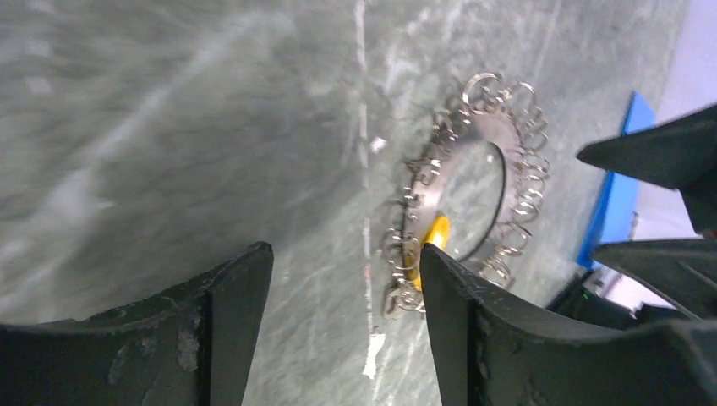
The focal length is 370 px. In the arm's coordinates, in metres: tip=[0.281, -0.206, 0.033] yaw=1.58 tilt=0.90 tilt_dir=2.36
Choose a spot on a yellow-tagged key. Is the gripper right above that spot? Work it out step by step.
Yellow-tagged key: at (439, 233)
Where the gripper would land: (309, 231)
Error right in the image: about 0.093 m
Error up in the image: about -0.023 m
Image right, in the arm's axes = (cos(yaw), sin(yaw)) = (cos(1.58), sin(1.58)) = (-0.009, 1.000)
Image up, in the arm's axes = (-sin(yaw), cos(yaw)) = (-1.000, -0.009)
Move = error right * image right + error up * image up = 0.093 * (-0.009, 1.000) + (-0.023) * (-1.000, -0.009) = (0.022, 0.093) m
Goal = tip + move = (0.281, -0.206) + (0.022, 0.093) = (0.303, -0.113) m
Distance to move = sqrt(0.022^2 + 0.093^2) = 0.096 m
Lined up (within 0.02 m)? 0.096 >= 0.02, so no
